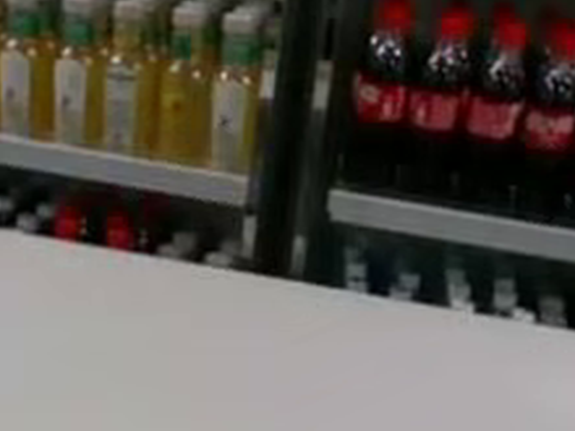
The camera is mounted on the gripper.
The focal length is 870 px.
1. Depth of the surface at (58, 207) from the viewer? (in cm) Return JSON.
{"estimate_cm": 136.4}
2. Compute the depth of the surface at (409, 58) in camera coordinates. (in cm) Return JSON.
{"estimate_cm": 109.9}
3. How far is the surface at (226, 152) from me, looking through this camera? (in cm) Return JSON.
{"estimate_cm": 114.0}
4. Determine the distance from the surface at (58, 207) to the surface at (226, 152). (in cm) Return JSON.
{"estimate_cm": 36.4}
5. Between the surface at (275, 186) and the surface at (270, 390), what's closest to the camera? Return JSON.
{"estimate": "surface at (270, 390)"}
